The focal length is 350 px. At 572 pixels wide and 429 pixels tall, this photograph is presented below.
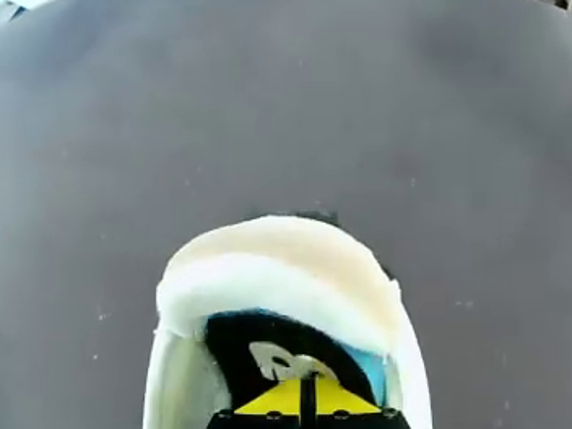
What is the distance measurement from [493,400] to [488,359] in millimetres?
24

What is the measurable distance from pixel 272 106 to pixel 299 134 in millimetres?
28

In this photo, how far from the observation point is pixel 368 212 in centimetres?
18.0

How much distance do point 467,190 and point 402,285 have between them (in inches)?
2.66

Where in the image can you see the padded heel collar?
(278, 264)

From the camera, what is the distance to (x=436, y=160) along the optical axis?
184 millimetres

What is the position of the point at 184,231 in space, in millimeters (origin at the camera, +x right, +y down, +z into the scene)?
(-58, 9, 190)

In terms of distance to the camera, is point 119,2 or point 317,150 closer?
point 317,150

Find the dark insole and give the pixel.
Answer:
(255, 353)

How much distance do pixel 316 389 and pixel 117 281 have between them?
144 millimetres

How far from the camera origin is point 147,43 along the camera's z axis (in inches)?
9.75

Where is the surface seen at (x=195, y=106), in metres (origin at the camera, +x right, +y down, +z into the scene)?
(-0.060, -0.072, 0.217)

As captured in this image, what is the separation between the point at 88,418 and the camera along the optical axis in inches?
6.38

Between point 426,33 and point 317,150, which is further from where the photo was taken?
point 426,33

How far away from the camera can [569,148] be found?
17.6cm

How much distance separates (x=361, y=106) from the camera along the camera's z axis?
20.1 centimetres

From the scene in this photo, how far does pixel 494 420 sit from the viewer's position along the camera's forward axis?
5.29 inches

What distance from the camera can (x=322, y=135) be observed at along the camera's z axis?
0.197 metres
